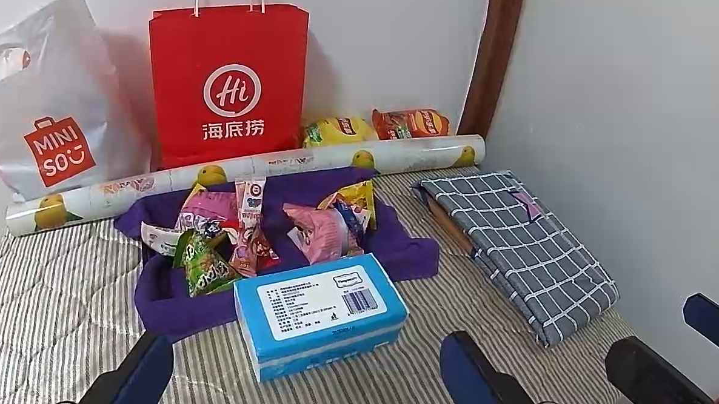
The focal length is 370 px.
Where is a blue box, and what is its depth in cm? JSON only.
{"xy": [307, 317], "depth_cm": 33.9}
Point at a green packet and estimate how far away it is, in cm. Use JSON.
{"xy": [207, 271], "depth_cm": 39.7}
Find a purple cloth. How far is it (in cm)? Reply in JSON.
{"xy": [166, 309], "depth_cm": 35.7}
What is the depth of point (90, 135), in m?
0.443
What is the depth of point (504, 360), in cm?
37.3
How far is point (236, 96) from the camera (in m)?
0.516
